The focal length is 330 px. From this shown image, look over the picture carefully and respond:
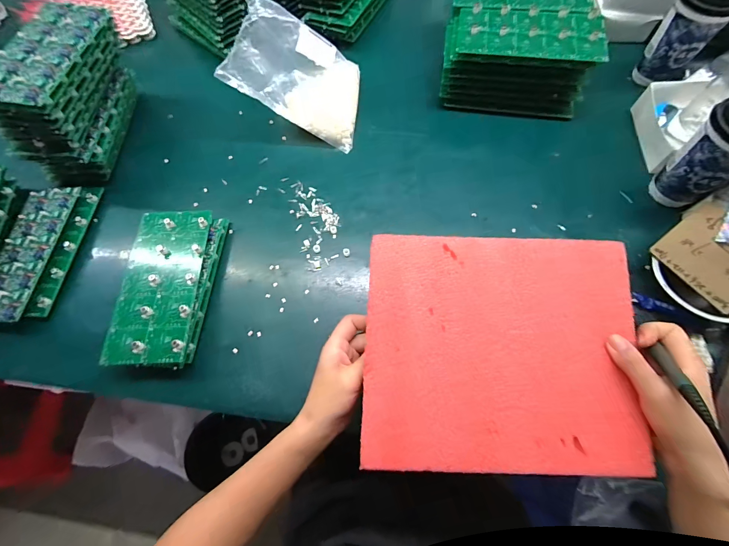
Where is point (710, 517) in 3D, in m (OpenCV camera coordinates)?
(0.293, 0.207, 0.275)

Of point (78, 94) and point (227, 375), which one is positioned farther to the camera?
point (78, 94)

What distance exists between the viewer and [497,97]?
573mm

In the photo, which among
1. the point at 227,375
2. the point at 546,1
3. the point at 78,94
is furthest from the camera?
the point at 546,1

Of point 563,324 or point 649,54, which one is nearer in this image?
point 563,324

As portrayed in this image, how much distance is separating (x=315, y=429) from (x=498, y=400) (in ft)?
0.56

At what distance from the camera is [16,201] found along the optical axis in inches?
21.87

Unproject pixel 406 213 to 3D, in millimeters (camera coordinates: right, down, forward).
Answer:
(68, -95, 524)

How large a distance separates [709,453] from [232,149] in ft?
2.37

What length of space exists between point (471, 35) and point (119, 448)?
4.809 feet

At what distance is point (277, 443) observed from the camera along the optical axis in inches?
12.23

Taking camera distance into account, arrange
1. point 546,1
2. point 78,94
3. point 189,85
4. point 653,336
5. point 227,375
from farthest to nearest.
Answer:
point 189,85, point 546,1, point 78,94, point 227,375, point 653,336

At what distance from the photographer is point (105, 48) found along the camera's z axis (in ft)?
1.76

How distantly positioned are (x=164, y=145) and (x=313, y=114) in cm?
29.5

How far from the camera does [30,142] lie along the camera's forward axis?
0.50 metres

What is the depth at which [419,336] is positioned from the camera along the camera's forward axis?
1.003 ft

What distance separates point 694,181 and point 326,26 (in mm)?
693

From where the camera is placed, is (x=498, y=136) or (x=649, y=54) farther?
(x=649, y=54)

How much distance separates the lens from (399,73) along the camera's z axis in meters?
0.64

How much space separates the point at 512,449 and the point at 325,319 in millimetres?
272

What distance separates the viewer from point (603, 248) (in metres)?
0.33

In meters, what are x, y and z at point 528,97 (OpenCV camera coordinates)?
(0.287, -0.307, 0.570)

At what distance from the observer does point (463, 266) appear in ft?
1.06
